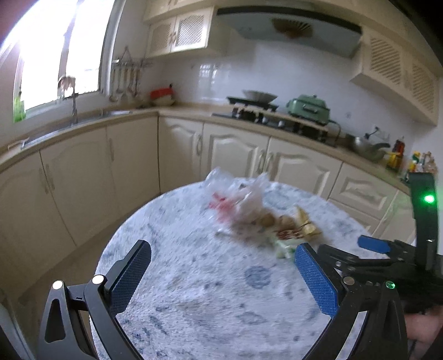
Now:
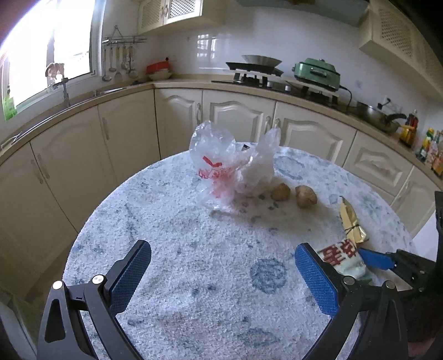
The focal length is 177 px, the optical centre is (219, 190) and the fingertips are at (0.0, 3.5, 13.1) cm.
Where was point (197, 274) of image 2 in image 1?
[207, 274]
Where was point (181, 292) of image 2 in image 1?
[196, 287]
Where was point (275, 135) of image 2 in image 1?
[265, 177]
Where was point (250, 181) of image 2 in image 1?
[245, 212]
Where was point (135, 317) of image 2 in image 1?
[162, 304]
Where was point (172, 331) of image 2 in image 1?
[190, 313]
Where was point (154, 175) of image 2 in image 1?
[169, 202]
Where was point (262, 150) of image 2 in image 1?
[255, 189]
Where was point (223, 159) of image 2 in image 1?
[226, 195]
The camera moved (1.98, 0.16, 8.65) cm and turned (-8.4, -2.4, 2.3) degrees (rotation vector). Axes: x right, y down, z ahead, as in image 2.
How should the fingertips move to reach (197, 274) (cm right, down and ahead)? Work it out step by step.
Same point in image 1: (207, 274)
Lens distortion: too large to triangulate
Depth ≈ 16.7 cm
Right of the camera ≈ -2.3 cm
Down from the camera ≈ 8.7 cm
From the fingertips = (right, down, depth) − fingertips = (-2.3, 8.7, 16.7) − (0.0, 3.5, 13.1) = (-2.3, 5.2, 3.6) cm
Between the fingers? no
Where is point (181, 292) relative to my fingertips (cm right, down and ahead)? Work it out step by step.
Same point in image 1: (196, 287)
Lens distortion: large, but it mostly cancels out here
With the camera's turn undone = (196, 287) rotated by (8.4, 2.4, -2.3) degrees = (208, 256)
Shift in y = 256 − 292 = -36 px
Pixels from centre = 256 − 190 = 66 px
Depth = (focal length × move down − pixels from centre × move ahead) / shift = (177 × 0.16 − 66 × 8.65) / (-36) = (28.32 − 570.9) / (-36) = -542.58 / (-36) = 15.1 cm
Right of the camera ≈ -3.8 cm
Down from the camera ≈ 10.2 cm
From the fingertips = (right, down, depth) − fingertips = (-3.8, 10.2, 15.1) − (0.0, 3.5, 13.1) = (-3.8, 6.7, 2.0) cm
Between the fingers? no
